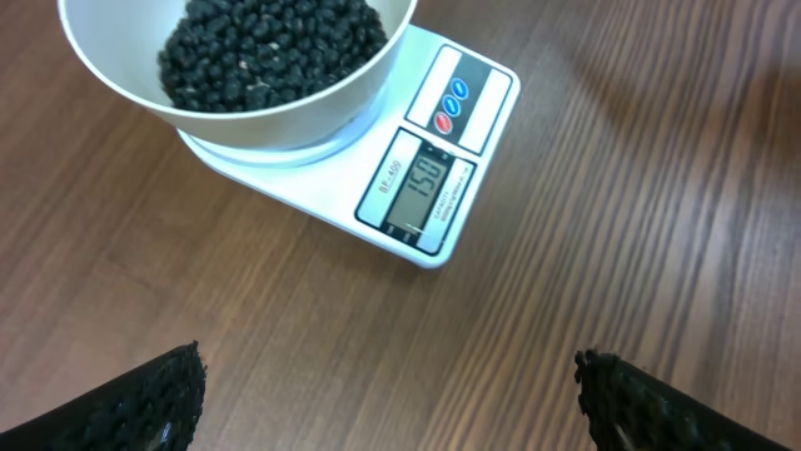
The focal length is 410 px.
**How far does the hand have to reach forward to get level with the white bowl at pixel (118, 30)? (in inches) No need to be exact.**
6 inches

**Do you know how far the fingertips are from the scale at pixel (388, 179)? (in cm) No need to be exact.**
17 centimeters

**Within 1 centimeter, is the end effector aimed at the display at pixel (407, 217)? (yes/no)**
no

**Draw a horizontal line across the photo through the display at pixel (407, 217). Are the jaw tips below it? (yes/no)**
yes

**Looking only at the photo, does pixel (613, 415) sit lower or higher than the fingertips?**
lower

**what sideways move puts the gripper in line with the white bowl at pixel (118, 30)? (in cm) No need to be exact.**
15 centimeters left

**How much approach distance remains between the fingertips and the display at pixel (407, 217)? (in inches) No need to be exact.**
6 inches

